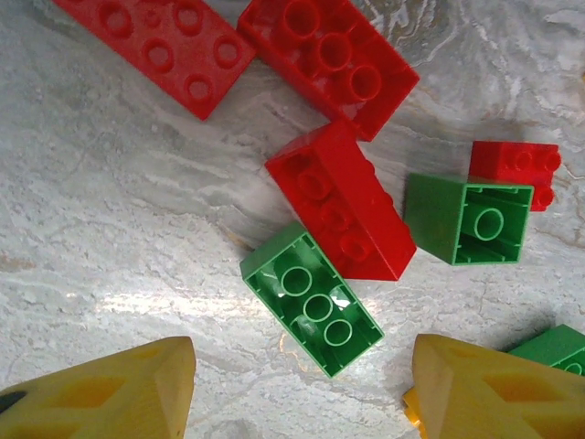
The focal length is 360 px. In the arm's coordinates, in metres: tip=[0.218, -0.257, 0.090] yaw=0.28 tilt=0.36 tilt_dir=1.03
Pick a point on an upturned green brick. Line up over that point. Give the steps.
Upturned green brick: at (313, 298)
Spot straight below the gripper: (264, 277)
Error right in the image ≈ 0.021 m
Error up in the image ≈ -0.012 m
Image right, in the arm's axes = (cos(yaw), sin(yaw)) = (cos(0.28), sin(0.28)) = (0.961, 0.276)
Image up, in the arm's axes = (-sin(yaw), cos(yaw)) = (-0.276, 0.961)
Move = error right × image right + error up × image up = 0.021 × (0.961, 0.276) + (-0.012) × (-0.276, 0.961) = (0.023, -0.006) m
New position = tip + move = (0.218, -0.257) + (0.023, -0.006) = (0.241, -0.263) m
Length of the move = √(0.023² + (-0.006)²) = 0.024 m
Lined up before the move (within 0.02 m)? 0.024 ≥ 0.02, so no
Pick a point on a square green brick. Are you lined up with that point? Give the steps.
Square green brick: at (468, 220)
Spot straight below the gripper: (264, 277)
Error right in the image ≈ 0.078 m
Error up in the image ≈ 0.023 m
Image right, in the arm's axes = (cos(yaw), sin(yaw)) = (cos(0.28), sin(0.28)) = (0.961, 0.276)
Image up, in the arm's axes = (-sin(yaw), cos(yaw)) = (-0.276, 0.961)
Move = error right × image right + error up × image up = 0.078 × (0.961, 0.276) + 0.023 × (-0.276, 0.961) = (0.069, 0.044) m
New position = tip + move = (0.218, -0.257) + (0.069, 0.044) = (0.287, -0.213) m
Length of the move = √(0.069² + 0.044²) = 0.082 m
Lined up (within 0.02 m)? 0.082 ≥ 0.02, so no
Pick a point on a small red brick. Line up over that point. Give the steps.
Small red brick: at (516, 168)
Spot straight below the gripper: (264, 277)
Error right in the image ≈ 0.112 m
Error up in the image ≈ 0.043 m
Image right, in the arm's axes = (cos(yaw), sin(yaw)) = (cos(0.28), sin(0.28)) = (0.961, 0.276)
Image up, in the arm's axes = (-sin(yaw), cos(yaw)) = (-0.276, 0.961)
Move = error right × image right + error up × image up = 0.112 × (0.961, 0.276) + 0.043 × (-0.276, 0.961) = (0.096, 0.072) m
New position = tip + move = (0.218, -0.257) + (0.096, 0.072) = (0.314, -0.185) m
Length of the move = √(0.096² + 0.072²) = 0.120 m
Lined up before the move (within 0.02 m)? 0.120 ≥ 0.02, so no
